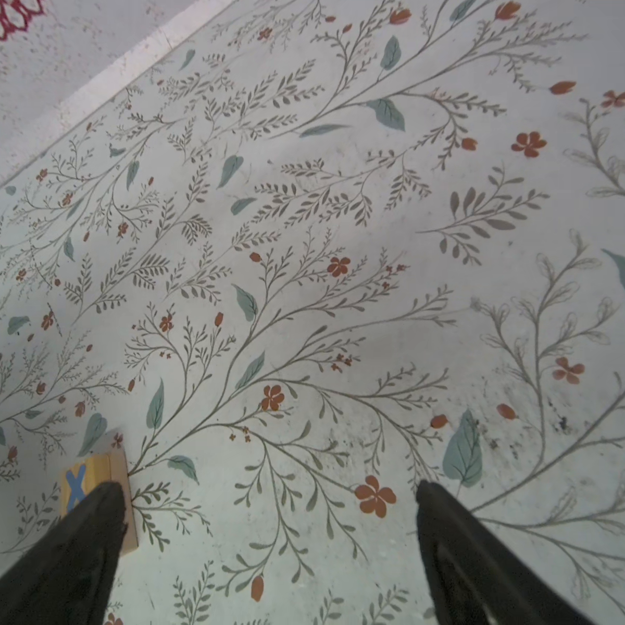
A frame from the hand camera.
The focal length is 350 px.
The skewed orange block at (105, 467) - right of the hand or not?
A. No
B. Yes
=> A.
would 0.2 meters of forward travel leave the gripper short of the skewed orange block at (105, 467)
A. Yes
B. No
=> B.
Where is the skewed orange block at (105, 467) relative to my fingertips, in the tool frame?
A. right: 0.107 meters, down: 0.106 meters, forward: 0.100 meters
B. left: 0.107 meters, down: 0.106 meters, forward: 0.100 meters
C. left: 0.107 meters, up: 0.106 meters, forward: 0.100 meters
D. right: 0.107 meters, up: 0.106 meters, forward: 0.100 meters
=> B.
